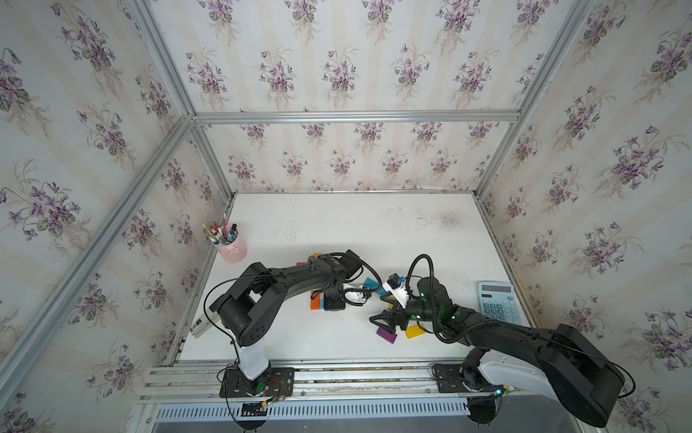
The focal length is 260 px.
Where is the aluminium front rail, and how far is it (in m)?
(313, 379), 0.764 m
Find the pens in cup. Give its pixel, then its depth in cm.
(225, 235), 97.0 cm
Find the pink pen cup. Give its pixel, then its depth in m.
(235, 251), 0.949 m
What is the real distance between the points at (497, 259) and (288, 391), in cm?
86.6
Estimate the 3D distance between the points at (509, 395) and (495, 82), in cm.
97.4
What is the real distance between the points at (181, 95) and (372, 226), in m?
0.835
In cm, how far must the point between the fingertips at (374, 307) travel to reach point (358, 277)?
11.1
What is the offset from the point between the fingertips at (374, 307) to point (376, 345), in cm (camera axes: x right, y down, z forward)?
0.8, 12.1, 1.5
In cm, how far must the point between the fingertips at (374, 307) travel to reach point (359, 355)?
15.0
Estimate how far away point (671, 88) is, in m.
0.561
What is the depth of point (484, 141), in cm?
109.0
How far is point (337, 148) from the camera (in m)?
1.122
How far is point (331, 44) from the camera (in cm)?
82.5
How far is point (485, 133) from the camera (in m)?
1.062
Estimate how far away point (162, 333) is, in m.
0.822
